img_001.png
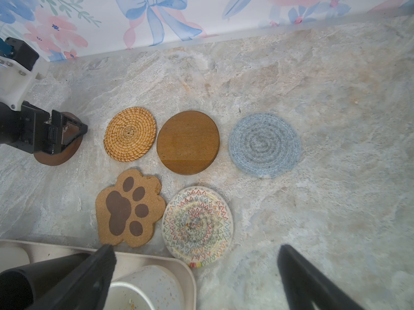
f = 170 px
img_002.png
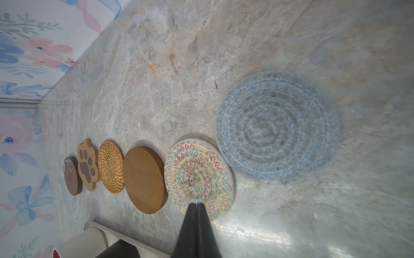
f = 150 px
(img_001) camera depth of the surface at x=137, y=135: 32 cm
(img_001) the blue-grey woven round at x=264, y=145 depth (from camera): 28 cm
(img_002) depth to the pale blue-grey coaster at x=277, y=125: 14 cm
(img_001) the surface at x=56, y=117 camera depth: 26 cm
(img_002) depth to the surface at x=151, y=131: 24 cm
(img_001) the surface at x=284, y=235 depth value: 24 cm
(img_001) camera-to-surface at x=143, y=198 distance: 28 cm
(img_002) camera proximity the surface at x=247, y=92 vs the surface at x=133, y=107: the surface at x=247, y=92
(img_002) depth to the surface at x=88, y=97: 35 cm
